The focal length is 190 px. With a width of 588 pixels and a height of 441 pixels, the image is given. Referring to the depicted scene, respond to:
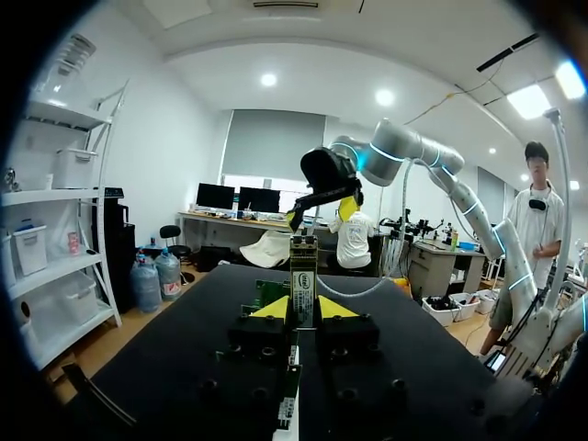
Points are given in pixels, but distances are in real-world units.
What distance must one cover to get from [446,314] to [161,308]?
2.631m

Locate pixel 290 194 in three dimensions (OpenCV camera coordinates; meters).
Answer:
(-0.187, -0.466, 2.940)

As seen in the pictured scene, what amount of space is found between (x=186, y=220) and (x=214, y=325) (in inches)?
105.41

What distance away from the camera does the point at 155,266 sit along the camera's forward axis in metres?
1.282

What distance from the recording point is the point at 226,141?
117.16 inches

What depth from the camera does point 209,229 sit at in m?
2.909

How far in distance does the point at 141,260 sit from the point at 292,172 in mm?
2453

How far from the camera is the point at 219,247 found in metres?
2.667

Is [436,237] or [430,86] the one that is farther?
[436,237]

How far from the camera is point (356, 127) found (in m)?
2.915

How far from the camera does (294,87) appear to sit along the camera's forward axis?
214.3 cm

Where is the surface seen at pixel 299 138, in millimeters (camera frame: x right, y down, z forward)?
(-49, -1412, 2942)

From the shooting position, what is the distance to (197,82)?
1.839 meters

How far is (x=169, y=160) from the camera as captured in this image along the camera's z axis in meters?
1.901

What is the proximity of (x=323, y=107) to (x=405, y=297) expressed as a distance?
9.513 feet

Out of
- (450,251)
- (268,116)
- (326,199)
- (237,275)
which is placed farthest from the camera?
(268,116)

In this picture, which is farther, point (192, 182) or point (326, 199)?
point (192, 182)

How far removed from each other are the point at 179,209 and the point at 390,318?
273.4 centimetres

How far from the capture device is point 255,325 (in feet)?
0.256

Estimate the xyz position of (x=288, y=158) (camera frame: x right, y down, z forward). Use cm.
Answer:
(-24.0, -106.6, 298.4)

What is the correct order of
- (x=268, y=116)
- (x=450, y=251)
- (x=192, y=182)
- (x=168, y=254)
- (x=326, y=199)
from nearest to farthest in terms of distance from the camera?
(x=326, y=199) < (x=168, y=254) < (x=450, y=251) < (x=192, y=182) < (x=268, y=116)

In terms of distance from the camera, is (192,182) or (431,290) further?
(192,182)

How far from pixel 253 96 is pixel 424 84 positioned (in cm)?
238.4
